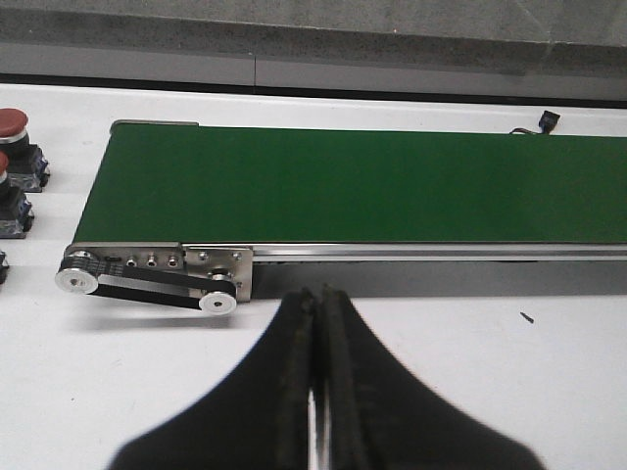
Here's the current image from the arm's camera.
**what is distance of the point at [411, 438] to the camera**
The depth is 6.0cm.

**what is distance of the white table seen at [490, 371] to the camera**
The depth is 38.0cm.

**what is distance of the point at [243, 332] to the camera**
The depth is 38.3cm.

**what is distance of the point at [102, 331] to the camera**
The depth is 37.2cm.

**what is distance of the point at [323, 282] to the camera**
The depth is 42.8cm.

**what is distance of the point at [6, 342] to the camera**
The depth is 35.7cm.

